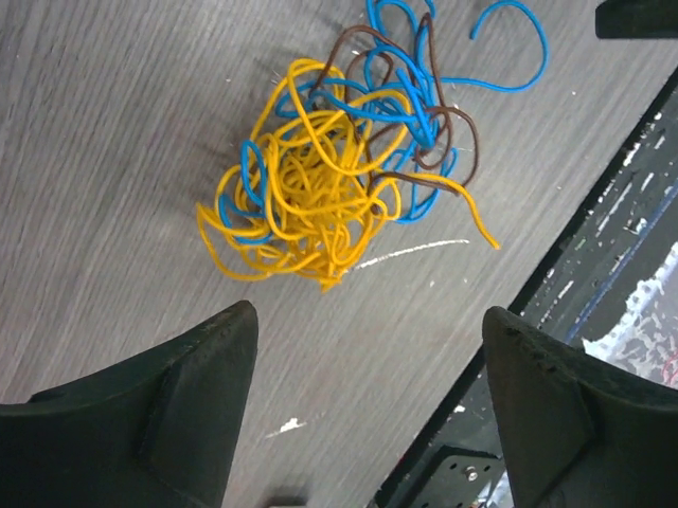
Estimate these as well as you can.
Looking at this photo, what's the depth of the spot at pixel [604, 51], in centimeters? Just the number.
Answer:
22.3
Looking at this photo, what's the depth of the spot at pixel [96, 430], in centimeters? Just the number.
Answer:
6.6
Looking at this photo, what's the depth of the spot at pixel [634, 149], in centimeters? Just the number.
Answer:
26.5
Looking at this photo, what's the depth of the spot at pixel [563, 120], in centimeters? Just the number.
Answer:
23.4
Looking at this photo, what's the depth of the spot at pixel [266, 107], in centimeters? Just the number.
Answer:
17.5
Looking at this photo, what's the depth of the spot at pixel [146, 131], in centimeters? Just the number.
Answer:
16.8
